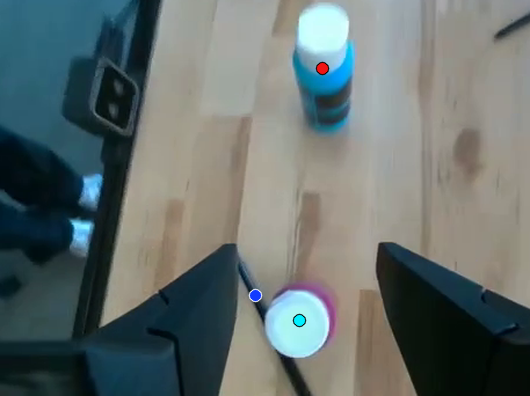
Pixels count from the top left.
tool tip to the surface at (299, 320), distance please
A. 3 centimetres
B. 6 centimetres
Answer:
B. 6 centimetres
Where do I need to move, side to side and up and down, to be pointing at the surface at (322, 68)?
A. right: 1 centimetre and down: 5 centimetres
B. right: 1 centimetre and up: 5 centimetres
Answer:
B. right: 1 centimetre and up: 5 centimetres
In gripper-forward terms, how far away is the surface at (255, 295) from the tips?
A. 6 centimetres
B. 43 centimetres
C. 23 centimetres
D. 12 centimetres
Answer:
D. 12 centimetres
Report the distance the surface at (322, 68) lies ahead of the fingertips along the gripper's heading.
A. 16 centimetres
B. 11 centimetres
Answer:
B. 11 centimetres
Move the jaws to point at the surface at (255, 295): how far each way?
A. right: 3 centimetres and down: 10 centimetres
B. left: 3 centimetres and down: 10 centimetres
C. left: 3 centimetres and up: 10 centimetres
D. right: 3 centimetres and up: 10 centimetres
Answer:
B. left: 3 centimetres and down: 10 centimetres
